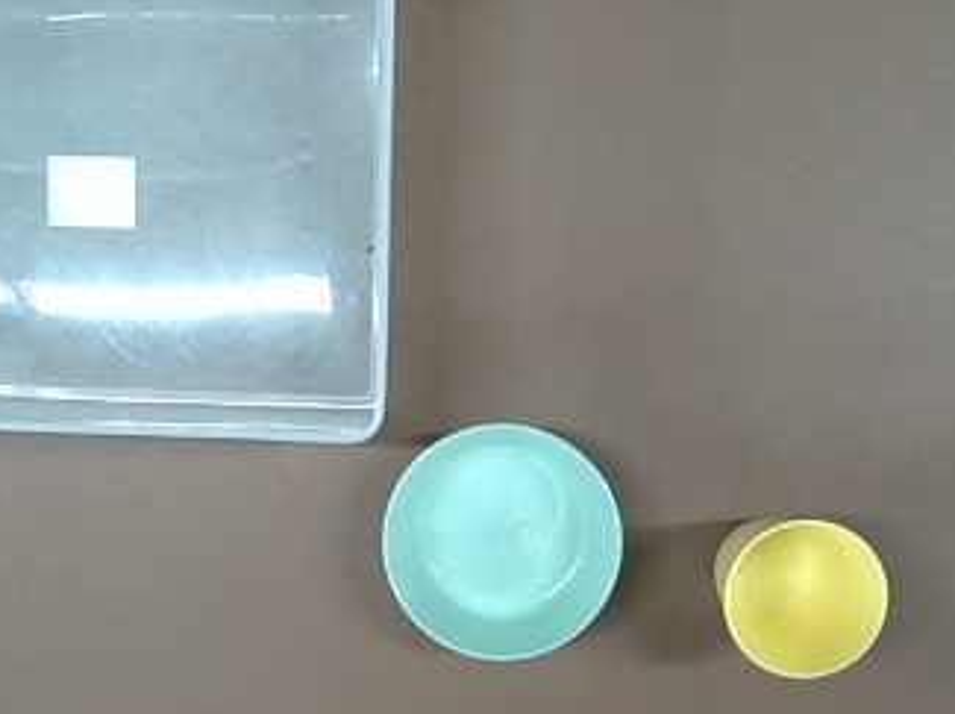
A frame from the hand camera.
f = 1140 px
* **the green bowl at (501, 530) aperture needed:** 0.12 meters
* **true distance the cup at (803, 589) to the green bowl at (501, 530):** 0.16 meters
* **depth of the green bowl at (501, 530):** 0.61 meters
